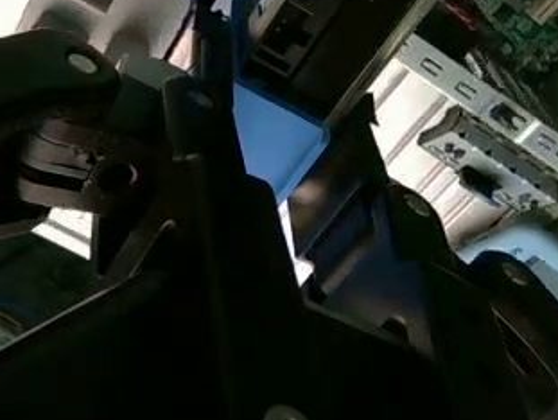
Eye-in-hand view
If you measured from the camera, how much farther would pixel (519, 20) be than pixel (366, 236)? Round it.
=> 14 inches.
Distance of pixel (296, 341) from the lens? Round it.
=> 3 inches.
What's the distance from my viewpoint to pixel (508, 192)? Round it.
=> 17 inches.
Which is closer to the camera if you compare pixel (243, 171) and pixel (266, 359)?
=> Pixel (266, 359).
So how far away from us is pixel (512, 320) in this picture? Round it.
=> 5 inches.
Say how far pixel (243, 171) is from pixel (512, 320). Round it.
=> 2 inches.
